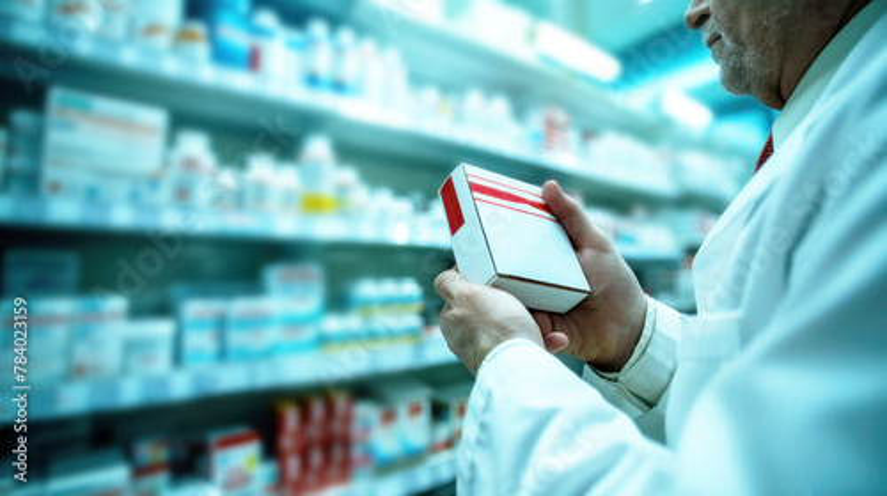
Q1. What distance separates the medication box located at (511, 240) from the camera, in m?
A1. 0.306 m

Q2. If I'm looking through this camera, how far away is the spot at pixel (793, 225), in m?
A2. 0.214 m

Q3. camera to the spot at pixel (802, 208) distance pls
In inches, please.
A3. 8.4 in

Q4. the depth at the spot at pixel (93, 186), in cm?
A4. 43.2 cm

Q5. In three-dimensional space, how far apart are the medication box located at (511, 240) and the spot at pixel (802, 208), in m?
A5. 0.146 m

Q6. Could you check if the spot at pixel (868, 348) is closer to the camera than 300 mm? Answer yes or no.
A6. Yes

